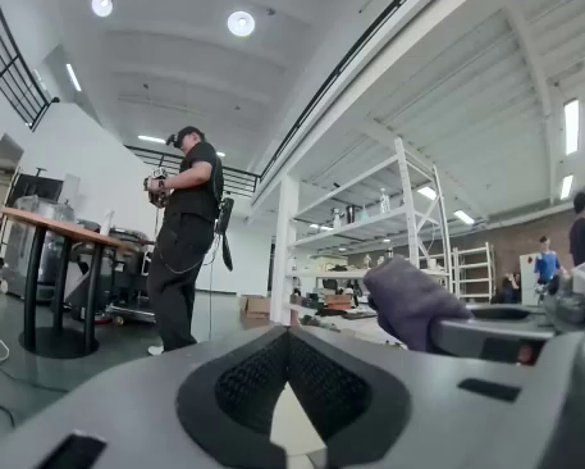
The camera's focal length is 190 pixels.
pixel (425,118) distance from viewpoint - 1.963 meters
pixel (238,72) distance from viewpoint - 4.080 meters
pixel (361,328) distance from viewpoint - 1.358 meters
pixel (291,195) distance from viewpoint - 3.140 meters
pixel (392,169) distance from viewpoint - 1.468 meters
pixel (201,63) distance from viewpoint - 3.677 meters
